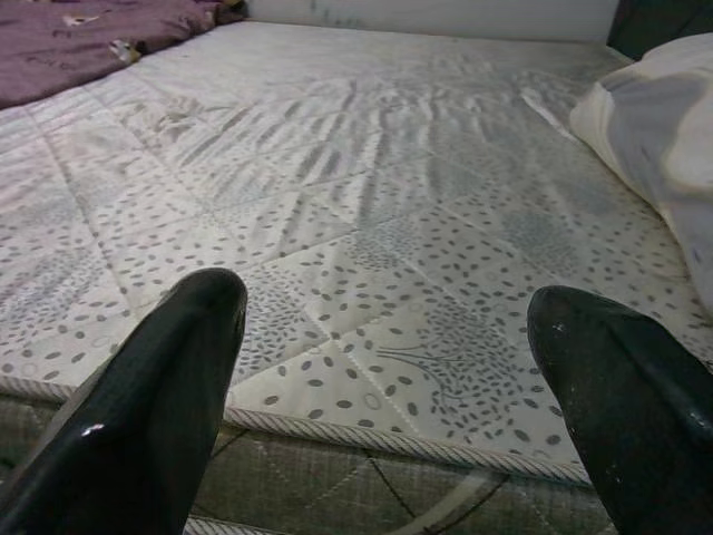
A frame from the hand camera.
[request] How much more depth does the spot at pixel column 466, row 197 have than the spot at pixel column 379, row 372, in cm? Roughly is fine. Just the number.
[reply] 20
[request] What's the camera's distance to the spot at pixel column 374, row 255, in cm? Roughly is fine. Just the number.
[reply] 39
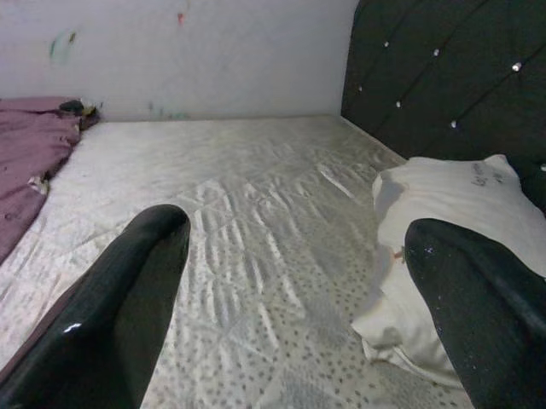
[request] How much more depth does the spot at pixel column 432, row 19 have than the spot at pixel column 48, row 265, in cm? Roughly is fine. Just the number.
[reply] 38
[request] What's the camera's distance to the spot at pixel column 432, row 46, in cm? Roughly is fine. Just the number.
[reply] 105
